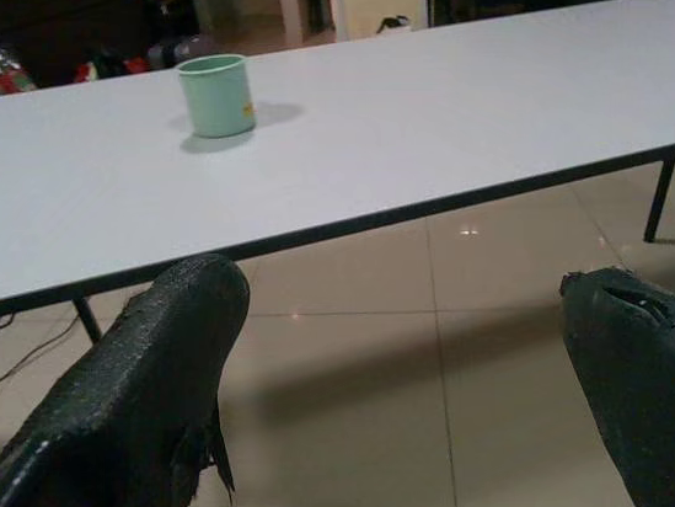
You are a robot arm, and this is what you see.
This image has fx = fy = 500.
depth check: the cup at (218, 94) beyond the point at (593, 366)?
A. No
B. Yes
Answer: B
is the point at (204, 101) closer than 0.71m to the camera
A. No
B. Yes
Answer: B
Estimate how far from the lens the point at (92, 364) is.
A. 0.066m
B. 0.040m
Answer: A
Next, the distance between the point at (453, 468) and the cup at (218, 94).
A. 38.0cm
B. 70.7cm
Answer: B
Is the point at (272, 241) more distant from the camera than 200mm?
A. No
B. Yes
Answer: B
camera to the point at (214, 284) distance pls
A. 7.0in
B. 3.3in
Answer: B
